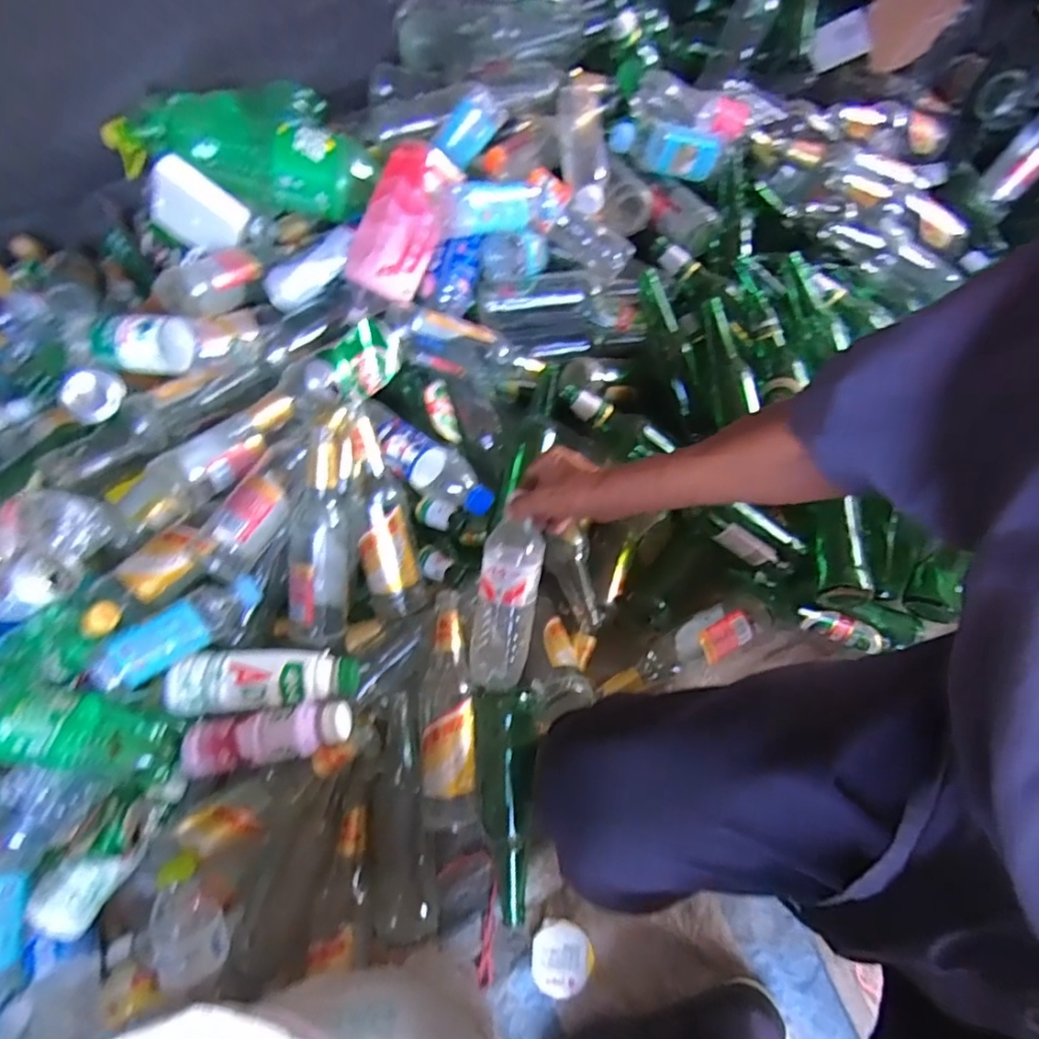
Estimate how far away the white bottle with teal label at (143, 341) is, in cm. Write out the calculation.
Opposite edges: (89, 345), (197, 345)
Real size ≈ 13.0 cm
Apparent size = 197 - 89 = 108 px
Focal length ≈ 590 px
Depth = focal length × real size / apparent size = 590 × 13.0 / 108 = 71.0 cm
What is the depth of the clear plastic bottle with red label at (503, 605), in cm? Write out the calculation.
Opposite edges: (518, 519), (491, 692)
Real size ≈ 20.4 cm
Apparent size = √((518 - 491)² + (692 - 519)²) = 175 px
Depth = focal length × real size / apparent size = 590 × 20.4 / 175 = 68.8 cm
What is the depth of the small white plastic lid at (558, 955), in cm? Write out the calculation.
Opposite edges: (562, 919), (562, 1001)
Real size ≈ 9.1 cm
Apparent size = 1001 - 919 = 82 px
Depth = focal length × real size / apparent size = 590 × 9.1 / 82 = 65.5 cm
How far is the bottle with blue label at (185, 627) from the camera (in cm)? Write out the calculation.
Opposite edges: (88, 681), (260, 589)
Real size ≈ 21.6 cm
Apparent size = √((260 - 88)² + (681 - 589)²) = 195 px
Depth = focal length × real size / apparent size = 590 × 21.6 / 195 = 65.4 cm
